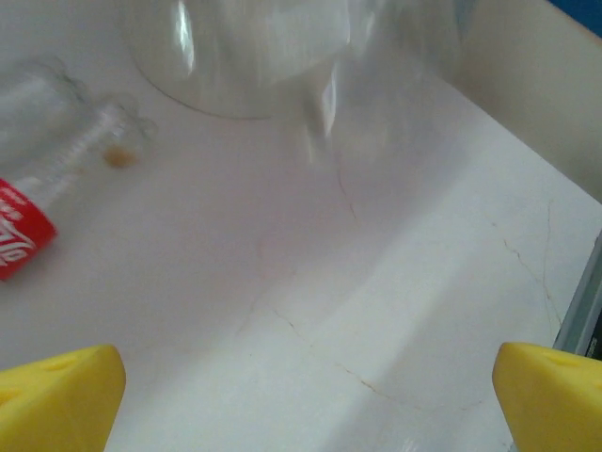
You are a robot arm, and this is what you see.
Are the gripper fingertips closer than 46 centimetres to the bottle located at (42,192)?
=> Yes
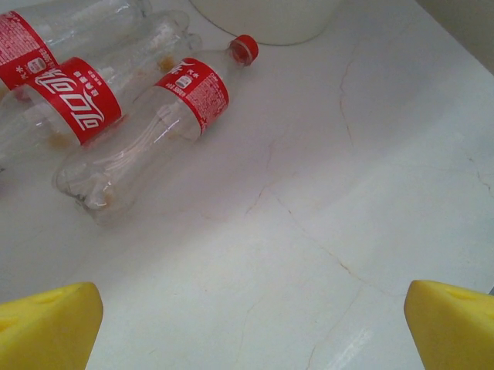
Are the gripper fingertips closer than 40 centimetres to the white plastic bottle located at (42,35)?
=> Yes
